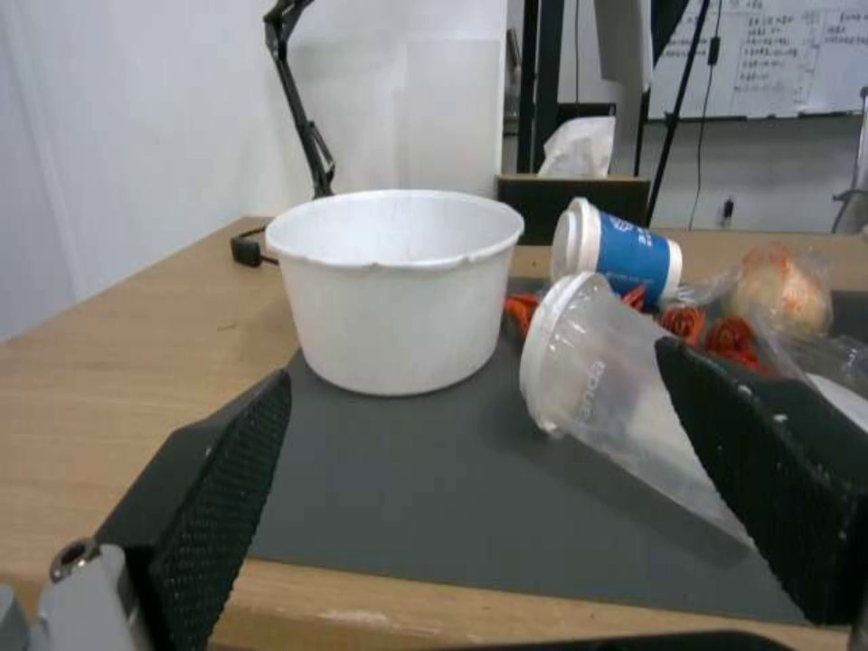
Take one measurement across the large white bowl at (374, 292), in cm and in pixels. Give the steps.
True span ≈ 17.4 cm
Opposite edges: (287, 292), (504, 292)
Span in pixels = 504 − 287 = 217 px
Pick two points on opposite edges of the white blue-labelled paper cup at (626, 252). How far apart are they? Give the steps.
True span ≈ 13.1 cm
Opposite edges: (554, 236), (681, 265)
Span in pixels = √((681 − 554)² + (265 − 236)²) = 130 px
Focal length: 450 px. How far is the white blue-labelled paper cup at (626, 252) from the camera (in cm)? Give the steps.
Distance from the camera = focal length × true span ÷ span in pixels = 450 × 13.1 ÷ 130 = 45.3 cm
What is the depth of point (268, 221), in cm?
82.4
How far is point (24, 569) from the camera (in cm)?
23.3
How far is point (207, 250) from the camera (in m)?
0.685
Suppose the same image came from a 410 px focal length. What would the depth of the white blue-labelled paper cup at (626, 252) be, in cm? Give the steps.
Distance from the camera = focal length × true span ÷ span in pixels = 410 × 13.1 ÷ 130 = 41.3 cm
